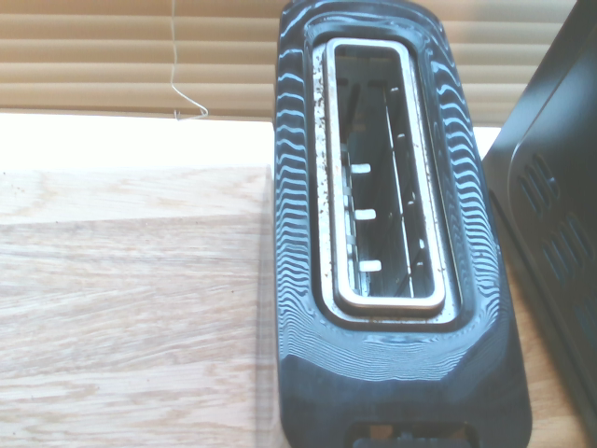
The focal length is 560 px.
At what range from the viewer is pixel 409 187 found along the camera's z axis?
230 millimetres

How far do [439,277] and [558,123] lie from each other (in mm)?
147

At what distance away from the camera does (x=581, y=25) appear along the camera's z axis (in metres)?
0.268

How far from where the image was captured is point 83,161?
37.8cm

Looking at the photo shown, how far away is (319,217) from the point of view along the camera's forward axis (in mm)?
205

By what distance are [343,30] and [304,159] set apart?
2.90 inches

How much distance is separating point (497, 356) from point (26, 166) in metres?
0.316

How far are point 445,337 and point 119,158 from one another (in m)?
0.272

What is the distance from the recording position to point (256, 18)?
0.394m

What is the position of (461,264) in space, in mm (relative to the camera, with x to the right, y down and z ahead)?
(57, 16, 200)

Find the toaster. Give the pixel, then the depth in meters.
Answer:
[298,280], 0.190 meters

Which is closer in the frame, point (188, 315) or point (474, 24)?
point (188, 315)

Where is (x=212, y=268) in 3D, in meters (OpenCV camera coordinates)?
(-0.055, 0.030, 0.348)

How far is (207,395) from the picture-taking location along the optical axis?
309 millimetres

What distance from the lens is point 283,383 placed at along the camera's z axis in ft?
0.560

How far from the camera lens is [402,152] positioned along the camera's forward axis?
0.240m

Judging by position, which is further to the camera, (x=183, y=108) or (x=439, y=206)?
(x=183, y=108)

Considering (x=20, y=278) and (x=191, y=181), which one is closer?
(x=20, y=278)
